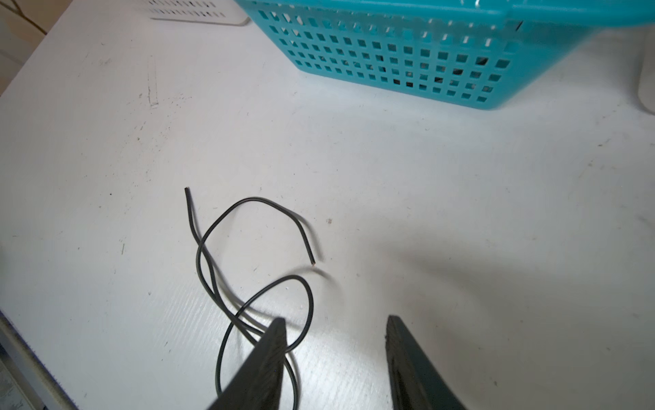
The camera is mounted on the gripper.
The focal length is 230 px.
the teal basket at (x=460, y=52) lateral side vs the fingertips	right
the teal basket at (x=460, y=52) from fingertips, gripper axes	right by 7.1 cm; up by 10.0 cm; forward by 8.9 cm
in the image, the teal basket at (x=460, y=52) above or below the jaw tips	above
